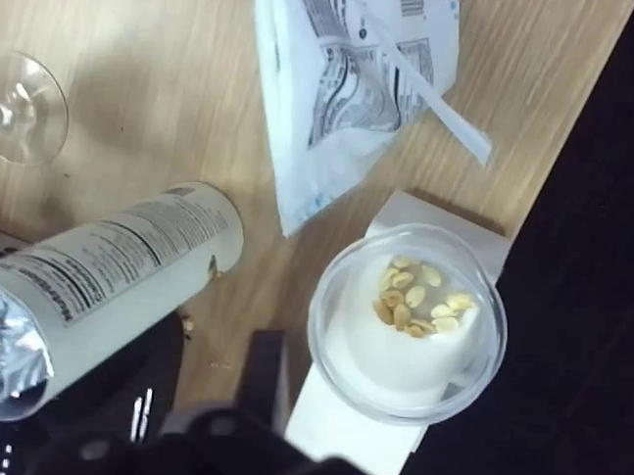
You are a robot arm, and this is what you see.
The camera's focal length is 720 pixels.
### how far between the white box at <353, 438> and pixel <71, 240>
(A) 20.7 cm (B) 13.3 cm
A

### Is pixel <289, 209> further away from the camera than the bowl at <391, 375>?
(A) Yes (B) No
B

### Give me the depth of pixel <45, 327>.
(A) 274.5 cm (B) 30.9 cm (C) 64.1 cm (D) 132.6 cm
B

